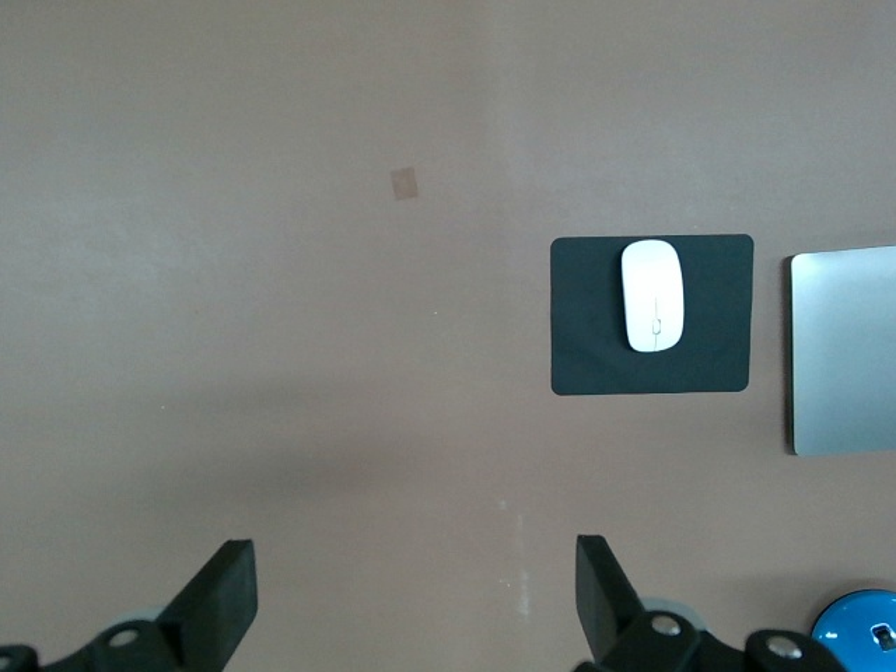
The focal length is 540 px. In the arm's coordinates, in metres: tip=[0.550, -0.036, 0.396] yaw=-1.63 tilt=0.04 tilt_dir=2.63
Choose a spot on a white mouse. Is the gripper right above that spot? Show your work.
White mouse: pixel (651, 269)
Spot straight below the gripper: (450, 353)
Gap right in the image: about 0.203 m
Gap up in the image: about 0.081 m
Image right, in the arm's axes = (cos(yaw), sin(yaw)) = (cos(-1.63), sin(-1.63)) = (-0.059, -0.998)
Image up, in the arm's axes = (-sin(yaw), cos(yaw)) = (0.998, -0.059)
Move = gap right * image right + gap up * image up = 0.203 * (-0.059, -0.998) + 0.081 * (0.998, -0.059) = (0.069, -0.207) m
Target = tip + move = (0.550, -0.036) + (0.069, -0.207) = (0.619, -0.243) m
Length of the move = sqrt(0.069^2 + (-0.207)^2) = 0.218 m
Lined up (within 0.02 m)? 0.218 >= 0.02, so no
